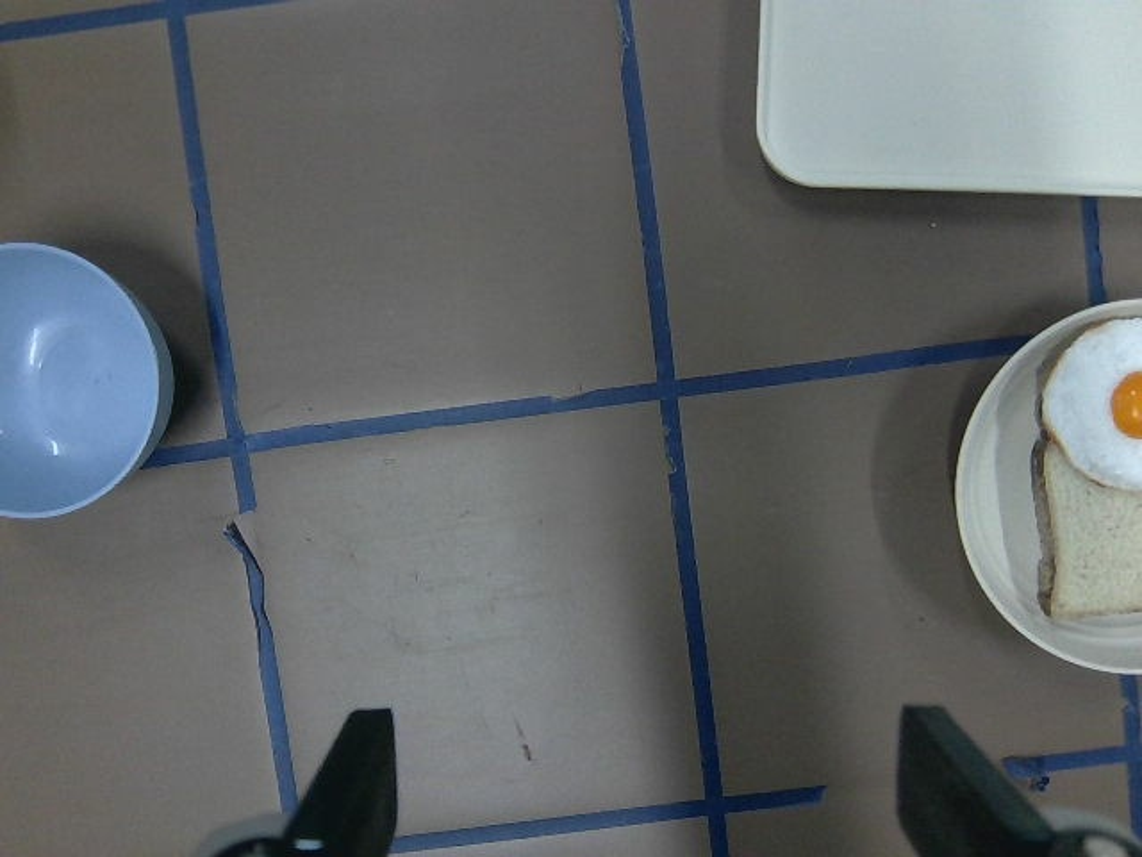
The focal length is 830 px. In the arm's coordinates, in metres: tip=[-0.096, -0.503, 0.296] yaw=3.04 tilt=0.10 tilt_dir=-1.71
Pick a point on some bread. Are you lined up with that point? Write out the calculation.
Bread: pixel (1089, 518)
Where the gripper would land: (601, 528)
Offset right in the image ≈ 0.258 m
Offset up in the image ≈ 0.002 m
Image right, in the arm's axes = (cos(yaw), sin(yaw)) = (cos(3.04), sin(3.04)) = (-0.995, 0.101)
Image up, in the arm's axes = (-sin(yaw), cos(yaw)) = (-0.101, -0.995)
Move = offset right * image right + offset up * image up = 0.258 * (-0.995, 0.101) + 0.002 * (-0.101, -0.995) = (-0.257, 0.024) m
Target = tip + move = (-0.096, -0.503) + (-0.257, 0.024) = (-0.353, -0.479) m
Length of the move = sqrt((-0.257)^2 + 0.024^2) = 0.258 m
Lined up (within 0.02 m)? 0.258 >= 0.02, so no
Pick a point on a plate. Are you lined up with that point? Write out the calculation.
Plate: pixel (993, 472)
Where the gripper would land: (601, 528)
Offset right in the image ≈ 0.212 m
Offset up in the image ≈ 0.027 m
Image right, in the arm's axes = (cos(yaw), sin(yaw)) = (cos(3.04), sin(3.04)) = (-0.995, 0.101)
Image up, in the arm's axes = (-sin(yaw), cos(yaw)) = (-0.101, -0.995)
Move = offset right * image right + offset up * image up = 0.212 * (-0.995, 0.101) + 0.027 * (-0.101, -0.995) = (-0.214, -0.005) m
Target = tip + move = (-0.096, -0.503) + (-0.214, -0.005) = (-0.310, -0.508) m
Length of the move = sqrt((-0.214)^2 + (-0.005)^2) = 0.214 m
Lined up (within 0.02 m)? 0.214 >= 0.02, so no
